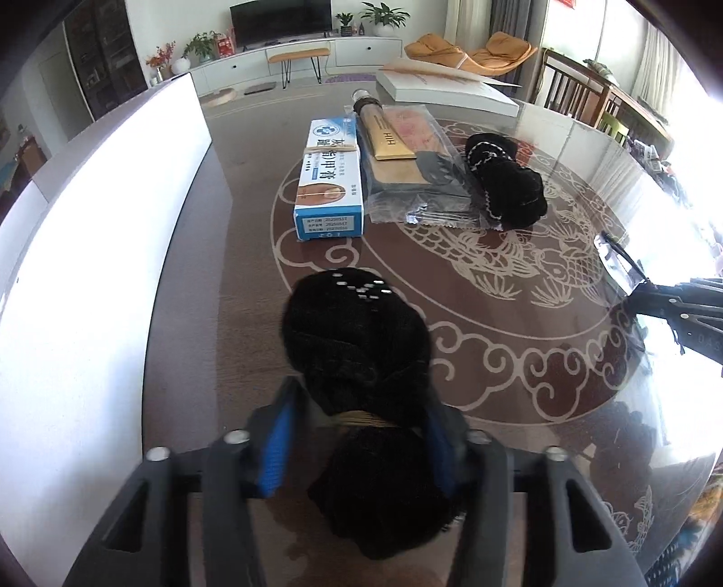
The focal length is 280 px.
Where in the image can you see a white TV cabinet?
(344, 48)

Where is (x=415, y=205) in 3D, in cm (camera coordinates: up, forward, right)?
(7.7, 18.5, 4.3)

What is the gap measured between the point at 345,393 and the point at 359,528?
5.3cm

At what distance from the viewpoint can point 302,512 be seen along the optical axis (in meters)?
0.100

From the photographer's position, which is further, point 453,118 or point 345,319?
point 453,118

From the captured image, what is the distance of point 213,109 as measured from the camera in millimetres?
329

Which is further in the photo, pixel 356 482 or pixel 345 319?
pixel 345 319

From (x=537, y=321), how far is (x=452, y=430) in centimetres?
10.5

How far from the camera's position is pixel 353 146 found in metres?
0.185

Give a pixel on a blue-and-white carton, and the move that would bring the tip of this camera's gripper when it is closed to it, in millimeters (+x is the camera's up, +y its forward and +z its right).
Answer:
(332, 176), offset (125, 38, -14)

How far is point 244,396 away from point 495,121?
431mm

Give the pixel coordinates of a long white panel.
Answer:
(91, 253)

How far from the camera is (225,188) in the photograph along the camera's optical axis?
0.670 ft

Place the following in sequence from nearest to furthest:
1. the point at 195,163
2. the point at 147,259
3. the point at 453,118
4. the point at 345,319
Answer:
the point at 345,319 → the point at 147,259 → the point at 195,163 → the point at 453,118

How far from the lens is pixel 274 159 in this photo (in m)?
0.222

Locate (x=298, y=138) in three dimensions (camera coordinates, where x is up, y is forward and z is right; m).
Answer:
(0.179, 0.241, -0.058)

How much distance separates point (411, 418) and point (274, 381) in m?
0.068

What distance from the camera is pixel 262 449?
0.072 m

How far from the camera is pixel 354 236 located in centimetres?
17.0

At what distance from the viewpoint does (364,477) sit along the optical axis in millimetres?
86
